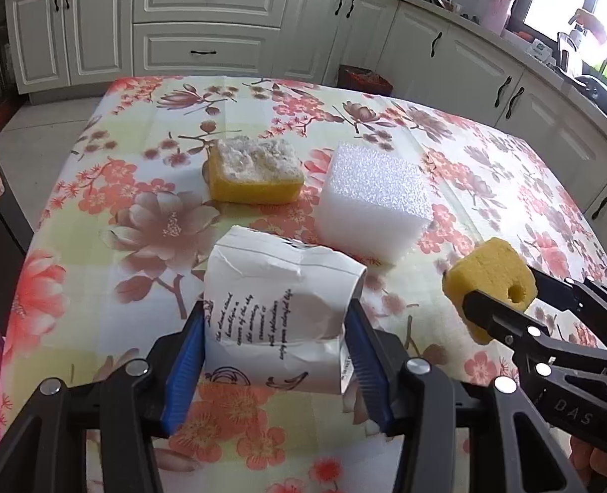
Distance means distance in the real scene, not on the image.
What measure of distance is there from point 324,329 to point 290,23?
1.56 meters

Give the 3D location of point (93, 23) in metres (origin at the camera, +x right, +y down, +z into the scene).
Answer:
(-0.971, -1.053, 0.913)

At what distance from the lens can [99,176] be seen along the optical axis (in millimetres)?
200

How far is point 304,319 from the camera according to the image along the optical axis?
11.2 cm

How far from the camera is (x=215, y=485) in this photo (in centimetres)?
11.1

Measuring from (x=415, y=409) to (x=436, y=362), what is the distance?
0.423 ft

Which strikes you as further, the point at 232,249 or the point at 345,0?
the point at 345,0

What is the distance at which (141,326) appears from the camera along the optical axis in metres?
0.15

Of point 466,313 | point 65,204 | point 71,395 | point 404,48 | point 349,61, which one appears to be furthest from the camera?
point 349,61

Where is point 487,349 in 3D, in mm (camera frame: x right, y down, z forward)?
(138, 77, 192)

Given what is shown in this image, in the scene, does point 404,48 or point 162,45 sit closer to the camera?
point 162,45

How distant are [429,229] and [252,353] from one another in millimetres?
199

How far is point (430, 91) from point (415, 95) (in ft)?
0.38

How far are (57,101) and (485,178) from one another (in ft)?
6.29

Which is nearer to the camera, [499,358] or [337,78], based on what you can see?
[499,358]

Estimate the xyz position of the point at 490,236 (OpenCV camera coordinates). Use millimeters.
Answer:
(190, -8, 273)

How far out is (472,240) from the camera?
0.852 ft

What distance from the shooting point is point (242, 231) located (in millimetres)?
131

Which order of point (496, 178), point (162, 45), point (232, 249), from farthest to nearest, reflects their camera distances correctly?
point (162, 45) > point (496, 178) > point (232, 249)

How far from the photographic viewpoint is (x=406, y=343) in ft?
0.60

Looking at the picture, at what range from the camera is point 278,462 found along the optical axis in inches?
4.93

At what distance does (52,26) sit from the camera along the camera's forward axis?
819mm

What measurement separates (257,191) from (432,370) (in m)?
0.16
